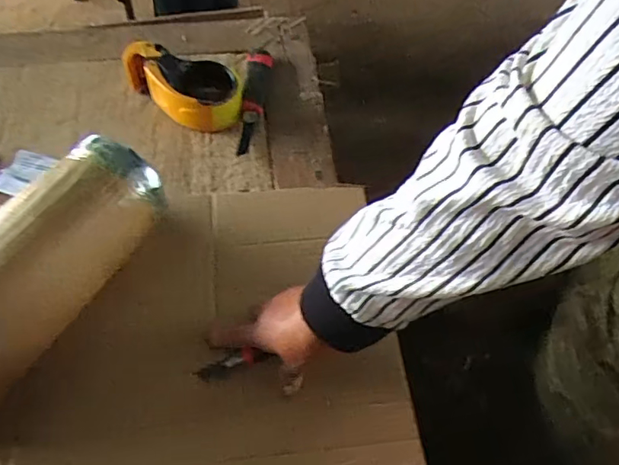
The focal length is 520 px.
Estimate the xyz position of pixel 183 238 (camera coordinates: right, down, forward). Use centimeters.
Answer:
(-15.1, 0.8, 61.4)

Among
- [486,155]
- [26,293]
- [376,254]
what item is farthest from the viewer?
[26,293]

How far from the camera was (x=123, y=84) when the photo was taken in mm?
780

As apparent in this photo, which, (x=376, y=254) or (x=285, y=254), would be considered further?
(x=285, y=254)

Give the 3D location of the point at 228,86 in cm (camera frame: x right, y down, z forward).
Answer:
(-11.9, -21.2, 75.6)

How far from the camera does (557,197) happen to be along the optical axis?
30.1cm

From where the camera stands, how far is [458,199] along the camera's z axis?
33.4cm

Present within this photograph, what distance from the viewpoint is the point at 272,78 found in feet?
2.604

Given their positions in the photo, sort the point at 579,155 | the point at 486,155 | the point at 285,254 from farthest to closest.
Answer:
1. the point at 285,254
2. the point at 486,155
3. the point at 579,155

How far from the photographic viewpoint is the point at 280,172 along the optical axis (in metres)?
0.700

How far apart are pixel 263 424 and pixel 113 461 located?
0.145m

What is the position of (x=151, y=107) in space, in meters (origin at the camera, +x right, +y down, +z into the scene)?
(-0.230, -0.180, 0.751)

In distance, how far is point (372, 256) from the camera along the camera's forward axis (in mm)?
405

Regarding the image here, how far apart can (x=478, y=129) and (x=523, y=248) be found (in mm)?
83

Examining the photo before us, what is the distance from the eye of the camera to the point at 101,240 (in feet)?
1.706

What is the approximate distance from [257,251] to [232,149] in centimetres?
16.9

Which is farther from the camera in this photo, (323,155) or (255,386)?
(323,155)

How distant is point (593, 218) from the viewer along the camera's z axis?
0.293 metres

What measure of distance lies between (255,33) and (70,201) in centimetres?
49.6

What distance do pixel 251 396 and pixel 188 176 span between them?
0.303 metres

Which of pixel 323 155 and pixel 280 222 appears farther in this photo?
pixel 323 155

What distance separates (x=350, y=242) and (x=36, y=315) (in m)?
0.302

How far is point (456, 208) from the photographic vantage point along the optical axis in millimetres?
340
